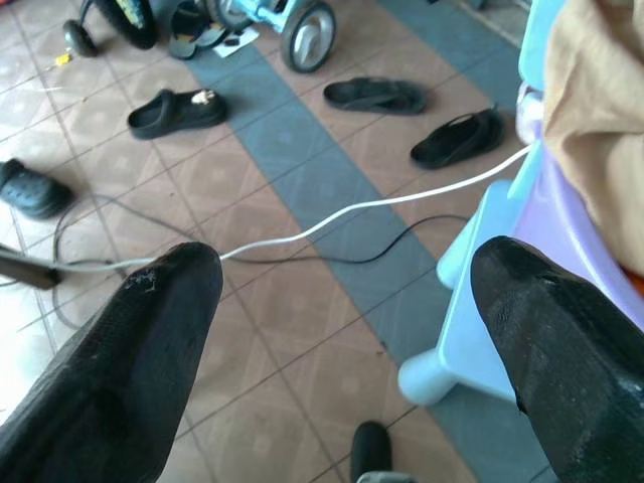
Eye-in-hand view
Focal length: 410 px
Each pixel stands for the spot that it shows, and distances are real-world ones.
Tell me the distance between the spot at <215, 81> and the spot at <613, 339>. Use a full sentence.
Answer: The vector from the spot at <215, 81> to the spot at <613, 339> has a length of 1.213 m.
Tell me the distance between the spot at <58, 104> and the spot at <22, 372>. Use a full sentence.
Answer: The vector from the spot at <58, 104> to the spot at <22, 372> has a length of 0.740 m.
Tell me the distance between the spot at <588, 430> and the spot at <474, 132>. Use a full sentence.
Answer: The vector from the spot at <588, 430> to the spot at <474, 132> has a length of 0.964 m.
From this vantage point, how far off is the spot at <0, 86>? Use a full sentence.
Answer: The camera's distance to the spot at <0, 86> comes out to 1.202 m.
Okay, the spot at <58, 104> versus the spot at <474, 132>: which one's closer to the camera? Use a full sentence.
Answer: From the camera's viewpoint, the closer of the spot at <58, 104> and the spot at <474, 132> is the spot at <474, 132>.
